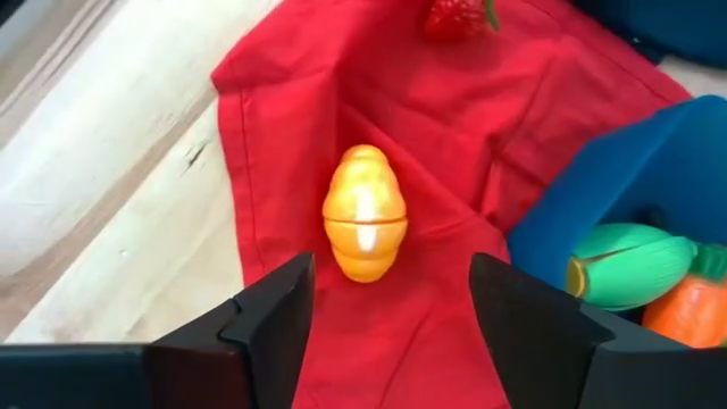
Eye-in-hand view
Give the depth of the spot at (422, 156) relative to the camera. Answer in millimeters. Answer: around 213 millimeters
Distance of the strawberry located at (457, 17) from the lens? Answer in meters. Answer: around 0.197 meters
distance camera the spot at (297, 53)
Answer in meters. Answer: around 0.178 meters
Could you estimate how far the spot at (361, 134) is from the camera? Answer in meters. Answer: around 0.199 meters
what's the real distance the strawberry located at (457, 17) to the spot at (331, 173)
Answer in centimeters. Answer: around 10.8 centimeters
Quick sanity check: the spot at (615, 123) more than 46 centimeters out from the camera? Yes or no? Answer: no
